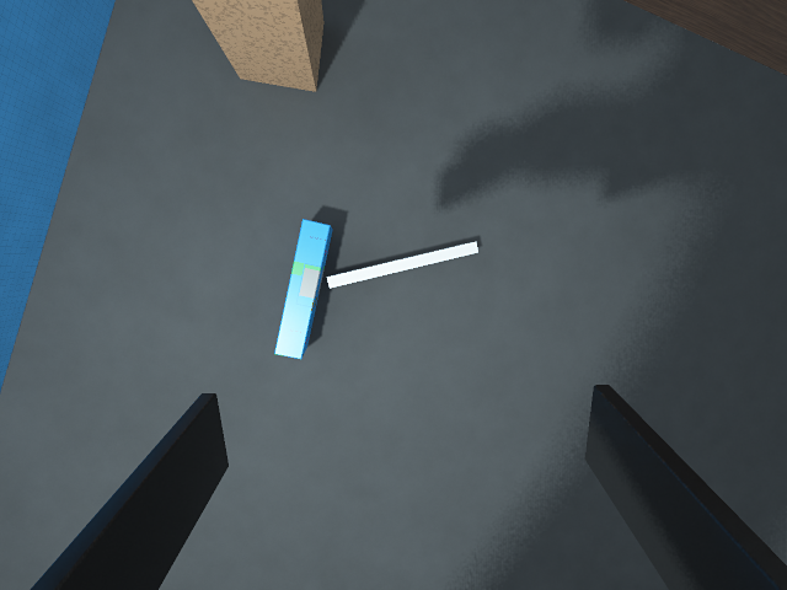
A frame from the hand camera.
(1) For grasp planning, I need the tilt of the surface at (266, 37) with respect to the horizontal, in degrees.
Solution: 90
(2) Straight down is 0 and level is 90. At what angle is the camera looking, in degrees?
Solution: 8
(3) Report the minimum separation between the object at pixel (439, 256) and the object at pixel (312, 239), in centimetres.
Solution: 0.5
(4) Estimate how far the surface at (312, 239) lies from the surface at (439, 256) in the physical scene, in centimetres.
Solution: 11.8
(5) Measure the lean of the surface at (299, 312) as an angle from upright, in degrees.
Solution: 90
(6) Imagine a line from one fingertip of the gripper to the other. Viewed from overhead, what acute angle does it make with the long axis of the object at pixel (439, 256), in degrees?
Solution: 12
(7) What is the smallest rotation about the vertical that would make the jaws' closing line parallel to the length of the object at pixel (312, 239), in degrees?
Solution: 76
